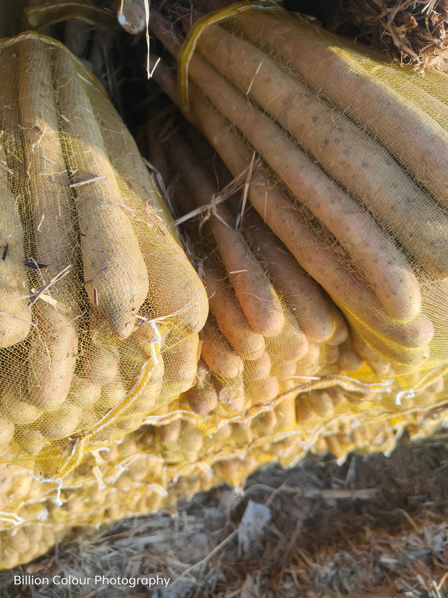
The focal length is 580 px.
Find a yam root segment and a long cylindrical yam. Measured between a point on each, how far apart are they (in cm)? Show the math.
Yam root segment: pixel (100, 207), depth ≈ 89.2 cm
Long cylindrical yam: pixel (49, 227), depth ≈ 88.1 cm
Difference across the image ≈ 8.2 cm
Depth difference = 89.2 - 88.1 = 1.1 cm
Straight-line distance = sqrt(difference across the image^2 + depth difference^2) = sqrt(8.2^2 + 1.1^2) = 8.3 cm
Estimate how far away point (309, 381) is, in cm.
118.4
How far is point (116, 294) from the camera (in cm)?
81.8
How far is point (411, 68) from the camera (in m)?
1.041
